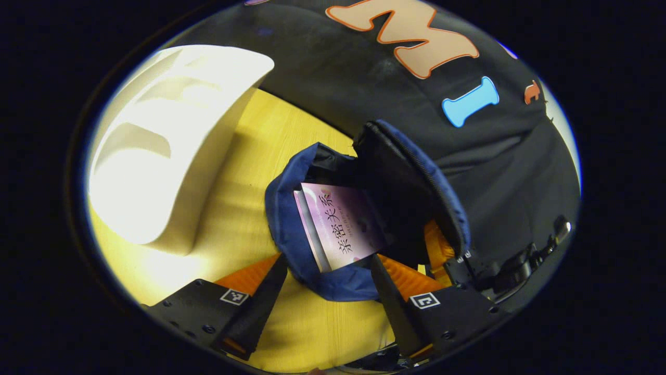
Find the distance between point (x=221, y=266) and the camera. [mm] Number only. 168
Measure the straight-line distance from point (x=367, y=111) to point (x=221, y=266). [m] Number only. 0.538
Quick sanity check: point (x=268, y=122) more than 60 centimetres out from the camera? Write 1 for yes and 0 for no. 0
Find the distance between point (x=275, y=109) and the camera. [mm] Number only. 388
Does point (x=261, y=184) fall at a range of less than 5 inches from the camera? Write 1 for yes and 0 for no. 0
